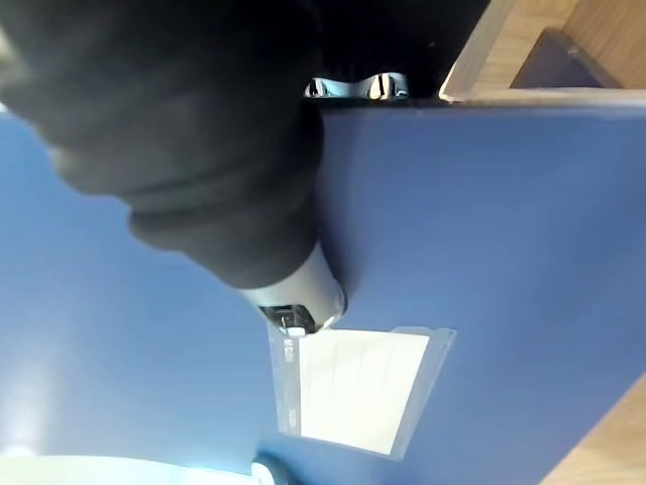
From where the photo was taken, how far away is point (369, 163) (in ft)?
0.254

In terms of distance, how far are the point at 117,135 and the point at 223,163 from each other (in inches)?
0.63

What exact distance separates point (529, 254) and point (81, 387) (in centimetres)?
19.2

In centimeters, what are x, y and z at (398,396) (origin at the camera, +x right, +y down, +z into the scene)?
(3.8, 6.5, 13.9)

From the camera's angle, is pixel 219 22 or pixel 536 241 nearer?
pixel 219 22

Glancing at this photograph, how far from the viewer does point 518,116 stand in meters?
0.070

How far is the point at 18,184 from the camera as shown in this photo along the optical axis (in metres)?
0.088

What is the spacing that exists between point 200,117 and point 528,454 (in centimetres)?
21.5

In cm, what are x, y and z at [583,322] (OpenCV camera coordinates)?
(9.4, 2.4, 10.5)

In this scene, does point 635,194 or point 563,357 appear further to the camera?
point 563,357

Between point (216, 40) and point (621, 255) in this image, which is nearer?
point (216, 40)

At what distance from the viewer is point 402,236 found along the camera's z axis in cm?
8.9

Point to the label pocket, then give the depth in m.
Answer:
(353,389), 0.137 m

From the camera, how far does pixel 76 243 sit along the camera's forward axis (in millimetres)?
99

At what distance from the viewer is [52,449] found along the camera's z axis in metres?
0.185

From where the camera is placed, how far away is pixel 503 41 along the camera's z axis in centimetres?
51.6

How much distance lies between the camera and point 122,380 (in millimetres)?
148

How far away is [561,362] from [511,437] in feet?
0.202
